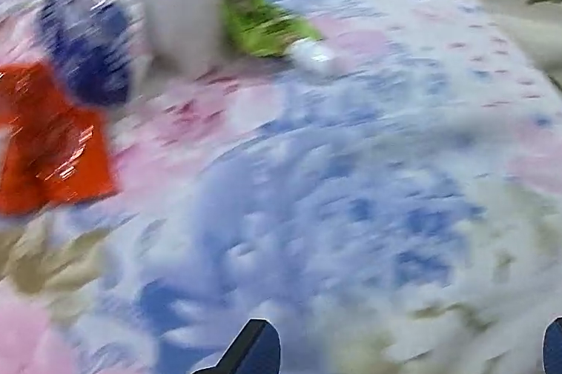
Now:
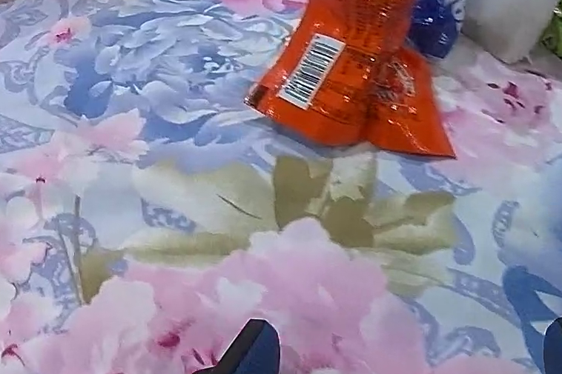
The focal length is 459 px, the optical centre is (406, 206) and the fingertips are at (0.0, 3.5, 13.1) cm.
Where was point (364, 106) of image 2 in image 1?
[28, 175]
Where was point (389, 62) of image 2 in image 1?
[59, 128]
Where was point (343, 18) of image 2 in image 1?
[5, 108]
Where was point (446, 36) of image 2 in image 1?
[117, 82]
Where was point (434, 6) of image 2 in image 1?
[93, 62]
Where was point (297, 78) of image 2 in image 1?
out of view
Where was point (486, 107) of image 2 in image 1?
[159, 134]
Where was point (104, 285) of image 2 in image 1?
out of view
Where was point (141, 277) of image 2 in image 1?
out of view
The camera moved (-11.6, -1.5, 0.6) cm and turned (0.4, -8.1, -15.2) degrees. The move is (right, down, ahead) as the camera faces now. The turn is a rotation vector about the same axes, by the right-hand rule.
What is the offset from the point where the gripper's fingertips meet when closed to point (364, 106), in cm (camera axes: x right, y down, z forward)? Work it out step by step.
Match in image 1: (28, 175)
Lens distortion: too large to triangulate
Depth by eye ≈ 16.2 cm
Right of the camera = (x − centre x) × depth ÷ focal length = (364 − 406) × 16.2 ÷ 459 = -1.5 cm
Down from the camera = (y − centre y) × depth ÷ focal length = (106 − 206) × 16.2 ÷ 459 = -3.5 cm
From the fingertips = (right, down, depth) − fingertips = (-1.5, -3.5, 16.2) − (0.0, 3.5, 13.1) = (-1.5, -7.0, 3.1) cm
If I closed now, would that point be between the fingertips? no
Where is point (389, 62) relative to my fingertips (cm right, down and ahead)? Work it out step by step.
Match in image 1: (59, 128)
Lens distortion: too large to triangulate
Depth by eye ≈ 17.1 cm
Right of the camera ≈ -0.7 cm
Down from the camera ≈ -5.6 cm
From the fingertips = (right, down, depth) − fingertips = (-0.7, -5.6, 17.1) − (0.0, 3.5, 13.1) = (-0.7, -9.1, 4.0) cm
If I closed now, would that point be between the fingertips? no
